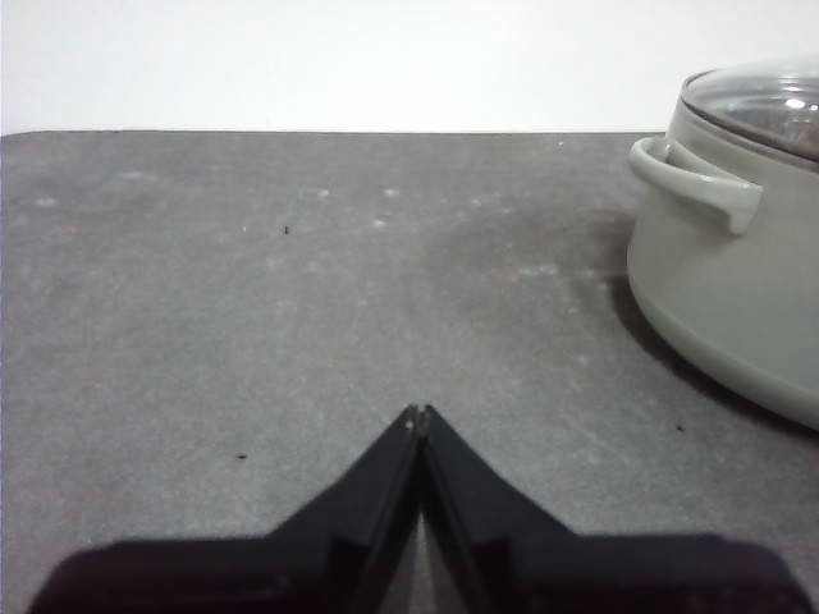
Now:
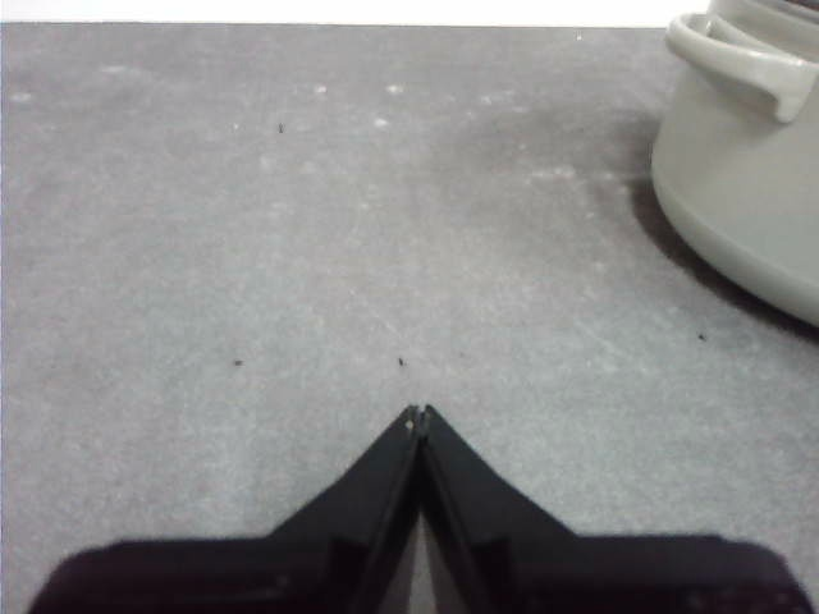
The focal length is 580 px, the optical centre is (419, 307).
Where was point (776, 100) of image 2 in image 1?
[728, 216]
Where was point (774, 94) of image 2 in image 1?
[726, 210]
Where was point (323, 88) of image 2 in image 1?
[325, 192]
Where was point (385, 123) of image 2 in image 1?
[383, 224]
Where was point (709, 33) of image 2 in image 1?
[667, 156]
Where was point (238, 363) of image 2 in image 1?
[242, 457]
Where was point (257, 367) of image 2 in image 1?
[260, 461]
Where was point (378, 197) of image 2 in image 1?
[375, 294]
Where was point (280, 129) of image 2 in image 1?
[286, 231]
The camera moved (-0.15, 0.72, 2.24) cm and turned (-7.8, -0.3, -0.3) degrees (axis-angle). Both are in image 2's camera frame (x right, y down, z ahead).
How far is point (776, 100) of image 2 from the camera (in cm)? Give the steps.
In image 1: (728, 216)
Lens distortion: small
Corrected for the turn = (728, 216) rotated by (7.8, 0.3, 0.3) degrees = (742, 134)
Shift in x = 742 - 776 = -34 px
Pixels from centre = 742 - 419 = 323 px
Depth = (focal length · move right - pixels from centre · move ahead) / shift = (580 · (-0.15) - 323 · 2.24) / (-34) = (-87 - 723.52) / (-34) = -810.52 / (-34) = 23.8 cm
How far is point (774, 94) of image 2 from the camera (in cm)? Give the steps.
In image 1: (726, 210)
Lens distortion: small
Corrected for the turn = (726, 210) rotated by (7.8, 0.3, 0.3) degrees = (741, 128)
Shift in y = 128 - 94 = 34 px
Pixels from centre = 128 - 307 = -179 px
Depth = (focal length · move down - pixels from centre · move ahead) / shift = (580 · 0.72 - (-179) · 2.24) / 34 = (417.6 - (-400.96)) / 34 = 818.56 / 34 = 24.1 cm
